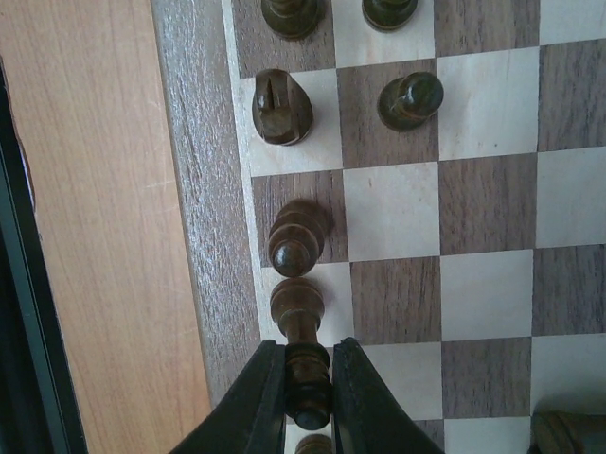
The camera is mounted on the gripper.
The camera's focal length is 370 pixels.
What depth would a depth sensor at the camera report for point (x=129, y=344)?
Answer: 0.163 metres
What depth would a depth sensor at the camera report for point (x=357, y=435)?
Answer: 0.053 metres
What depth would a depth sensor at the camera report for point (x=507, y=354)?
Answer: 0.126 metres
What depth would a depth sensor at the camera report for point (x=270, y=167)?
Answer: 0.120 metres
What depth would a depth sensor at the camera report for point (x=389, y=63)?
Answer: 0.111 metres
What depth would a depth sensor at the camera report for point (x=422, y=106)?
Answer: 0.090 metres
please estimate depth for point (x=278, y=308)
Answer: 0.113 metres
